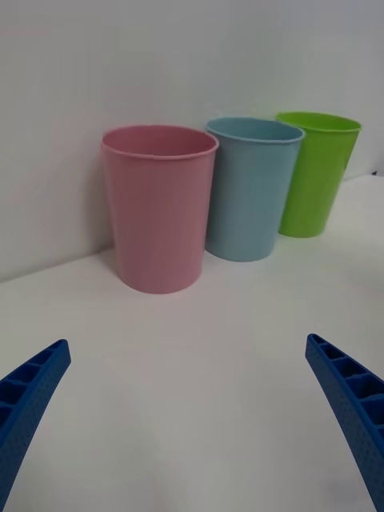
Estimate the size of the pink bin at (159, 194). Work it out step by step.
True size: about 26.7 cm
Opposite edges: (160, 126), (160, 293)
Apparent size = 293 - 126 = 167 px
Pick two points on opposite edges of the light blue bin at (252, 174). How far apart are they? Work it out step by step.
True size: about 26.4 cm
Opposite edges: (254, 260), (255, 118)
Apparent size = sqrt((255 - 254)^2 + (260 - 118)^2) = 142 px
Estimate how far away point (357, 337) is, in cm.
43.8
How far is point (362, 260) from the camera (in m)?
0.60
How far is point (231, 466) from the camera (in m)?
0.30
